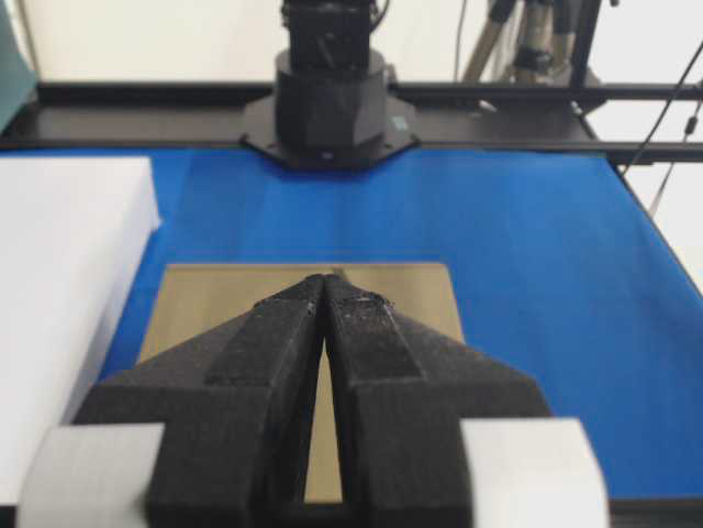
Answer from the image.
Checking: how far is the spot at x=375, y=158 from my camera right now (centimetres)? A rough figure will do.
~58cm.
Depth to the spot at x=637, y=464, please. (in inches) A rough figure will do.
~13in.
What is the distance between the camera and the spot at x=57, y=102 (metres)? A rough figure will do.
~0.72m.
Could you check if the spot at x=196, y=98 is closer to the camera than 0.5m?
No.
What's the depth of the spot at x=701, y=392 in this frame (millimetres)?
~367mm.
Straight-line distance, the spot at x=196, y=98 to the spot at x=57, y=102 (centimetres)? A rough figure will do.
~14cm.
